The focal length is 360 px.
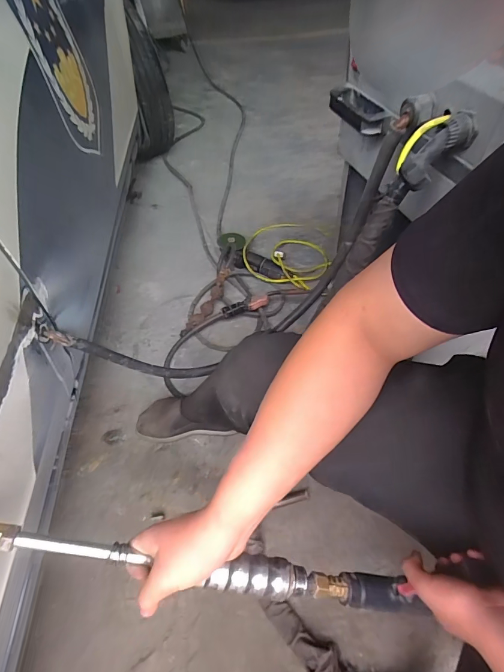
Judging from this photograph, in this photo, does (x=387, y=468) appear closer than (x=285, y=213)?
Yes

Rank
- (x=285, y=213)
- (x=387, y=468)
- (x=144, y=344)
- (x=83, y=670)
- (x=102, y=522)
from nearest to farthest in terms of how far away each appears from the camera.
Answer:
(x=387, y=468)
(x=83, y=670)
(x=102, y=522)
(x=144, y=344)
(x=285, y=213)

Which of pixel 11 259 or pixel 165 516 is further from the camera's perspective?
pixel 165 516

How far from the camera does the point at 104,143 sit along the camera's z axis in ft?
3.035

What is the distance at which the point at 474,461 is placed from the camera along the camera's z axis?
15.11 inches

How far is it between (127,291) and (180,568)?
1080 millimetres

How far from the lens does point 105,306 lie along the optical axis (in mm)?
1250

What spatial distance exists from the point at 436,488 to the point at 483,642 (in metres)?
0.137

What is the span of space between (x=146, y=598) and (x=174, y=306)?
94.8 centimetres

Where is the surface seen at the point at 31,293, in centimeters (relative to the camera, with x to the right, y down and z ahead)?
(-33.9, -6.5, 55.5)

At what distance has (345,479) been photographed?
0.456 m

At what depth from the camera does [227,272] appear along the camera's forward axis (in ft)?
3.736

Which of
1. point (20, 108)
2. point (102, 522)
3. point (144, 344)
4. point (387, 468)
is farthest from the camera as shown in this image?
point (144, 344)

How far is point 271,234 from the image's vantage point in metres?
1.404

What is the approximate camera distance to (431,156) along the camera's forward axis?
1.568 feet

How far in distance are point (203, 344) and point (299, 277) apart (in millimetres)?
398

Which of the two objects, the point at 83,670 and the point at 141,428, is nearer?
the point at 83,670

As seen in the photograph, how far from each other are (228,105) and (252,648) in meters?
2.632

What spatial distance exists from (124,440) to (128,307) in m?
0.484

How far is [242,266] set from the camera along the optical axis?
1.294 meters

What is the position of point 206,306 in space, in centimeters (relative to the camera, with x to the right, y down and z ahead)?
(-14.6, -9.4, 116.0)

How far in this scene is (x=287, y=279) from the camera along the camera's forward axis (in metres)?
1.217

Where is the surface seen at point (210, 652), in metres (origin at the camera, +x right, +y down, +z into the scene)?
(-0.076, 0.584, 0.666)
